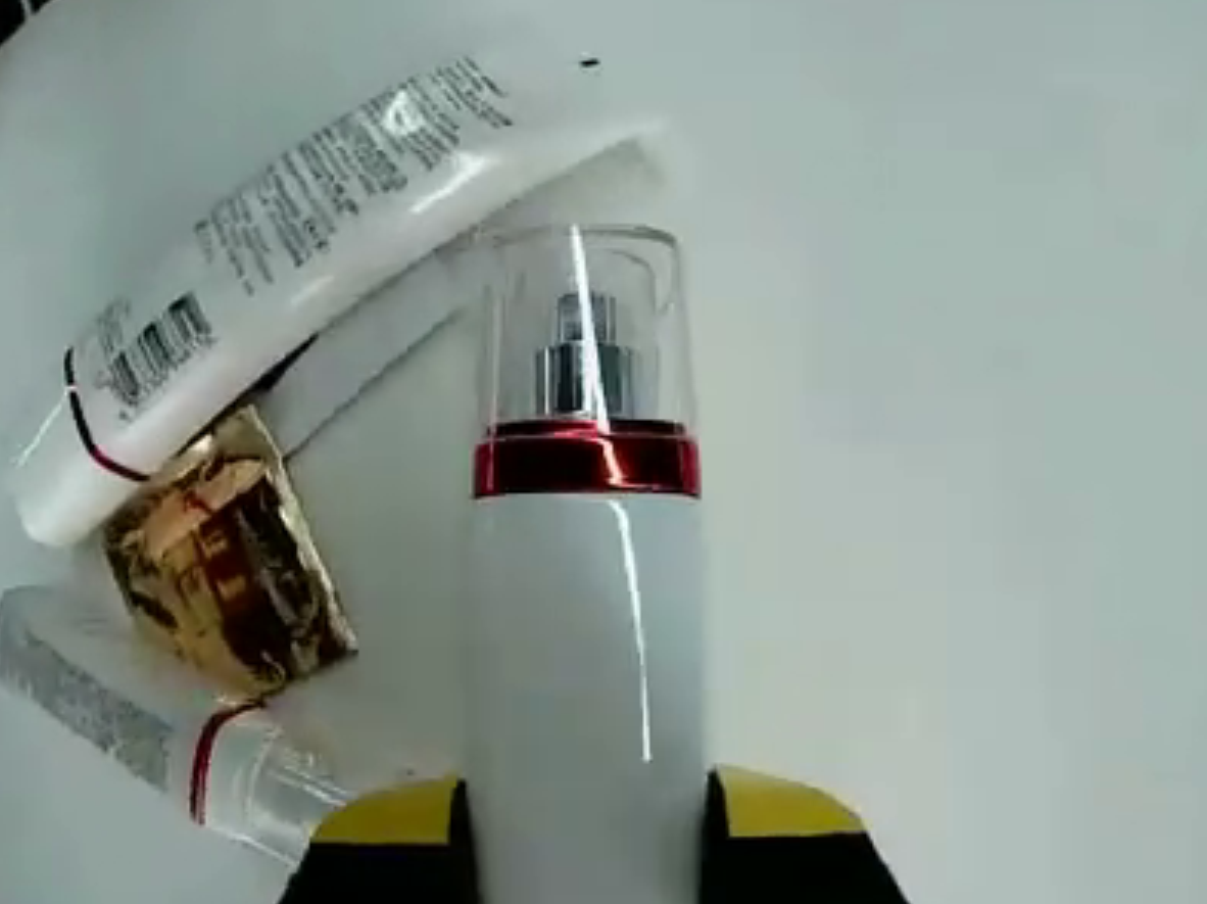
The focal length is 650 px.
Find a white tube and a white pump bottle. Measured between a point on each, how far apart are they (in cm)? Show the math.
White tube: at (317, 219), depth ≈ 12.1 cm
White pump bottle: at (586, 678), depth ≈ 9.0 cm
Gap in the image plane ≈ 10.4 cm
Depth gap = 12.1 - 9.0 = 3.1 cm
Total distance = √(gap in the image plane² + depth gap²) = √(10.4² + 3.1²) = 10.9 cm
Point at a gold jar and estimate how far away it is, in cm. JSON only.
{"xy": [228, 565], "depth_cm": 13.7}
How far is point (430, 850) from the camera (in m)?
0.08
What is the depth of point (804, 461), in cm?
13.4
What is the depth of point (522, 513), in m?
0.10
